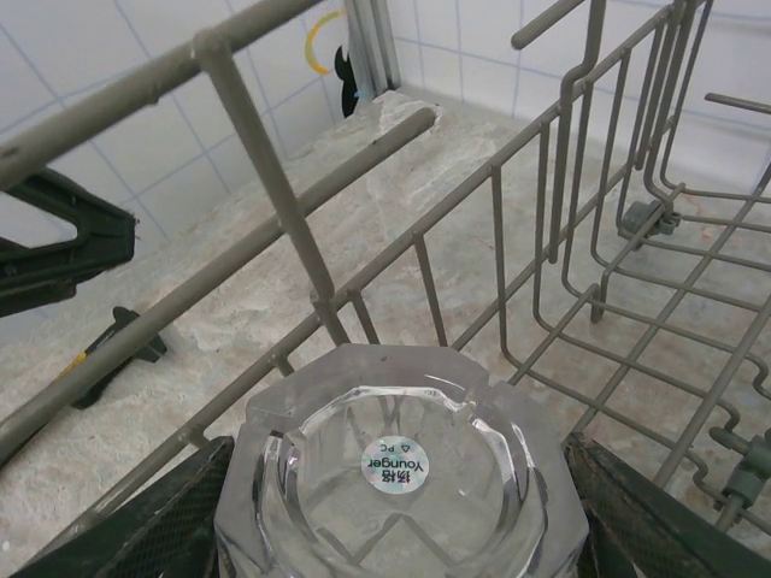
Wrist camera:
**Question:** What's the distance from my viewpoint to the round sticker?
a) 2.5 inches b) 3.6 inches c) 5.2 inches
**Answer:** b

**Question:** What's the minimum gripper opening that fits around the round sticker?
a) 1.1 inches b) 5.3 inches c) 0.5 inches d) 2.4 inches
**Answer:** c

